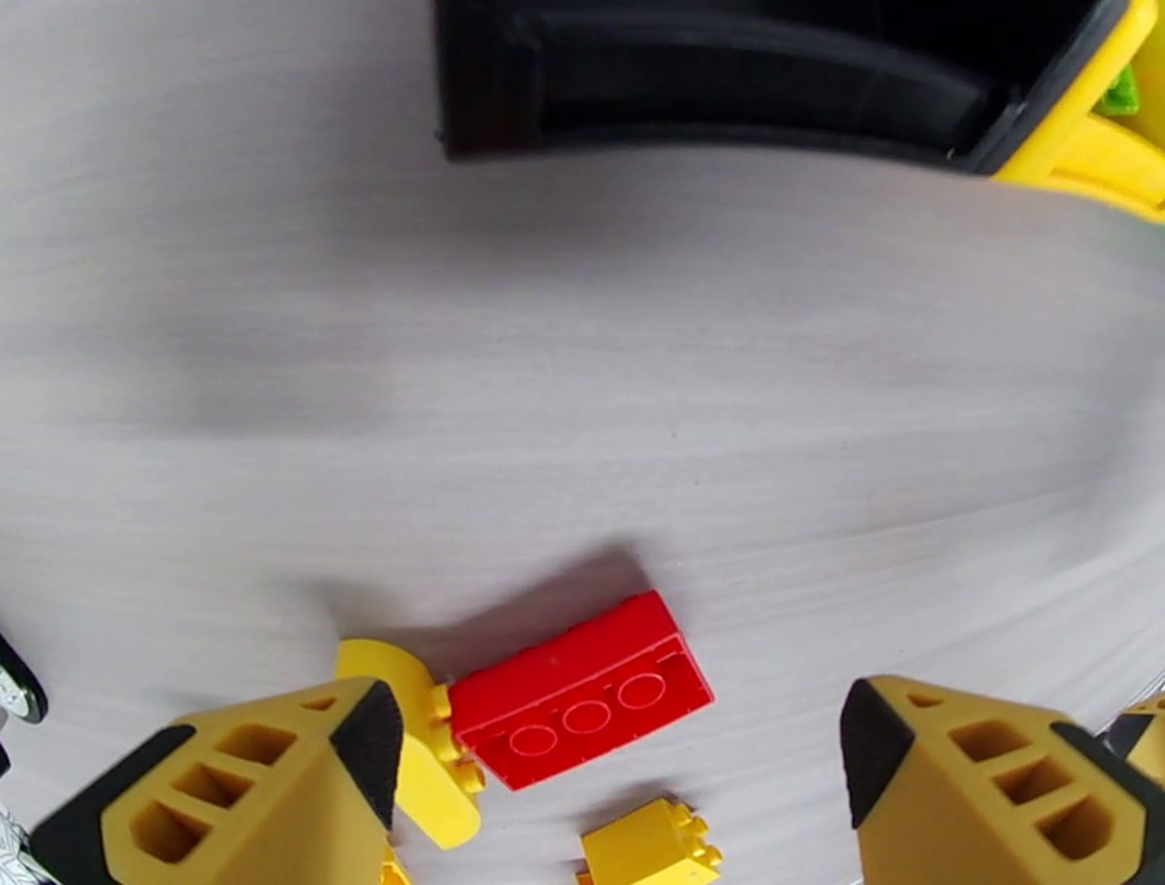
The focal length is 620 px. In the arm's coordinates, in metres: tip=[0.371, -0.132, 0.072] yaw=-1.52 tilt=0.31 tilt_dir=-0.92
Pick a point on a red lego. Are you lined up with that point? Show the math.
Red lego: pixel (591, 689)
Spot straight below the gripper: (544, 549)
Gap right in the picture ≈ 0.007 m
Gap up in the picture ≈ -0.033 m
Picture right, in the arm's axes = (cos(yaw), sin(yaw)) = (cos(-1.52), sin(-1.52)) = (0.051, -0.999)
Picture up, in the arm's axes = (-sin(yaw), cos(yaw)) = (0.999, 0.051)
Move = gap right · picture right + gap up · picture up = 0.007 · (0.051, -0.999) + (-0.033) · (0.999, 0.051) = (-0.033, -0.009) m
Target = tip + move = (0.371, -0.132) + (-0.033, -0.009) = (0.338, -0.141) m
Distance to move = √((-0.033)² + (-0.009)²) = 0.034 m
Lined up (within 0.02 m)? 0.034 ≥ 0.02, so no
